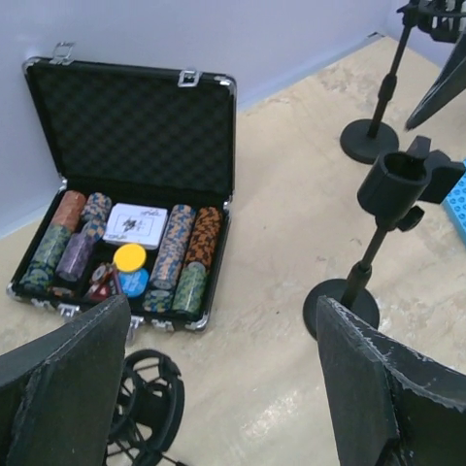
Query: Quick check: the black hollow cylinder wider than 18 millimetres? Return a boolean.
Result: true
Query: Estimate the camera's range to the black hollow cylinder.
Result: About 317 millimetres.
